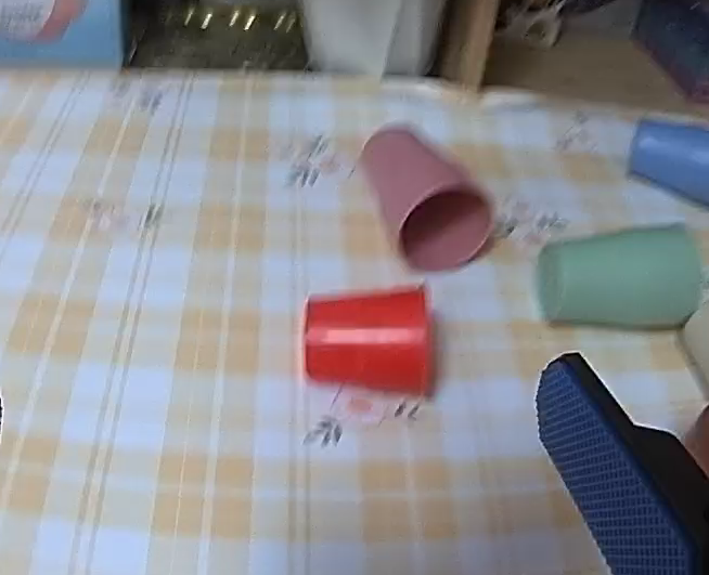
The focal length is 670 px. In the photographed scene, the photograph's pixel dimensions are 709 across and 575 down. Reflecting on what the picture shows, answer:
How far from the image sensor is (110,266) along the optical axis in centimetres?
43.0

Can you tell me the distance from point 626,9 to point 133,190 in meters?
0.766

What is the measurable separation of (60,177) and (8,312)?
14.4 centimetres

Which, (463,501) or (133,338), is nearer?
(463,501)

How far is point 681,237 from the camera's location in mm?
418

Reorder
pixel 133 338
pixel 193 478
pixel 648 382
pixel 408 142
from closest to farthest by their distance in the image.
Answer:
pixel 193 478 < pixel 133 338 < pixel 648 382 < pixel 408 142

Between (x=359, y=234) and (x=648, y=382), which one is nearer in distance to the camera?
(x=648, y=382)

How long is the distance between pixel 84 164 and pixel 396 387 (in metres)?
0.314

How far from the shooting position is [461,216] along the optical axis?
0.477 m

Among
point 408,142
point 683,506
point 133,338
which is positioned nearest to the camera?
point 683,506

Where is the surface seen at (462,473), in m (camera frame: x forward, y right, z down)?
(0.361, 0.061, 0.105)

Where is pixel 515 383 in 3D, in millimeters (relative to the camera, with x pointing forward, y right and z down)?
(410, 101, 62)

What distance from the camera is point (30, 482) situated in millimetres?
315

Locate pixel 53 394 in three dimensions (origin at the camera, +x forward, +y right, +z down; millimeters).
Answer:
(354, -169, 67)

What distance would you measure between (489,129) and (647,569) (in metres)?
0.561

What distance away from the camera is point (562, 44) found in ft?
2.741

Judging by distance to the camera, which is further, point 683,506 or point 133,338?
point 133,338

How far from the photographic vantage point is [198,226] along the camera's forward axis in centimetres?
47.1

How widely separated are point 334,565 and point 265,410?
0.329ft

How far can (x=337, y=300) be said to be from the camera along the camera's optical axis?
1.221ft

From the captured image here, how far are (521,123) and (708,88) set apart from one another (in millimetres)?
355

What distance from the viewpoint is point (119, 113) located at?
21.91 inches

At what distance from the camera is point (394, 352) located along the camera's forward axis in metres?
0.353
